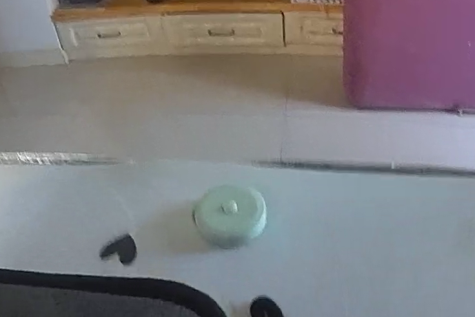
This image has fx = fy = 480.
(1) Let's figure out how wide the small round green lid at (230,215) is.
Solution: 5 cm.
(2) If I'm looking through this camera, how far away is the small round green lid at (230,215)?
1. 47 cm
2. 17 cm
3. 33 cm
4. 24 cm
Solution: 3
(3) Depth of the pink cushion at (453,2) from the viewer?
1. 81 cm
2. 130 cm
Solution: 2
